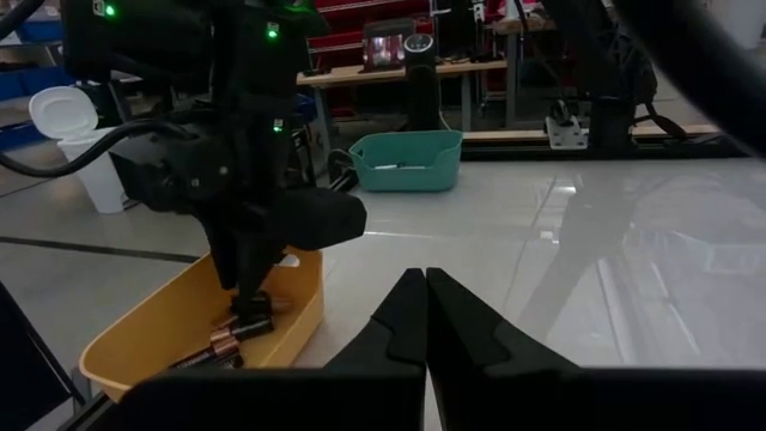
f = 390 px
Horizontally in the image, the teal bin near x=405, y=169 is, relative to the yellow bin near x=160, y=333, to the right.
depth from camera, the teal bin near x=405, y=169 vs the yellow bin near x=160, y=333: farther
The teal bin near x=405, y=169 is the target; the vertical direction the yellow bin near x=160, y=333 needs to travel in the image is up.
